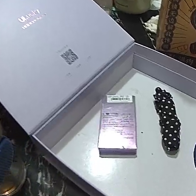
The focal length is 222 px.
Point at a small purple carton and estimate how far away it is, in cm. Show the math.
Location: (118, 126)
Opposite edges: (99, 126), (136, 126)
Size in pixels = 136 - 99 = 37 px
Physical size ≈ 5.0 cm
Depth = focal length × physical size / size in pixels = 222 × 5.0 / 37 = 30.0 cm
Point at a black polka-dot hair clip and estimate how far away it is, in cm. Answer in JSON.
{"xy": [166, 121], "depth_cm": 29.0}
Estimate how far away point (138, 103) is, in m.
0.341
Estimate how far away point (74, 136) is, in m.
0.304
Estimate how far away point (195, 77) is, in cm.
32.0
